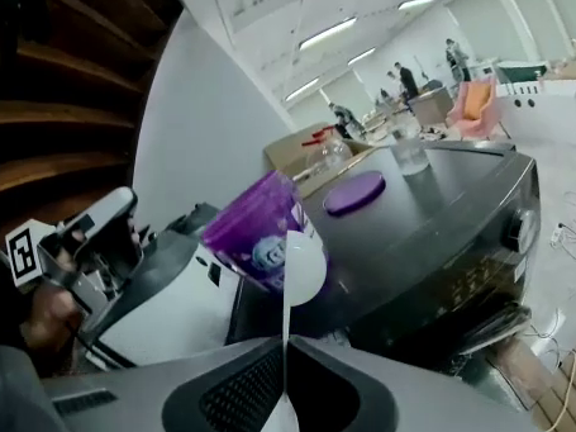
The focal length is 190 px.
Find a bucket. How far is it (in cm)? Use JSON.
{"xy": [246, 236], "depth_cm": 23.0}
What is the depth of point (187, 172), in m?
1.365
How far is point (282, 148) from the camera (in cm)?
136.2
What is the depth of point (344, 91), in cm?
462.6
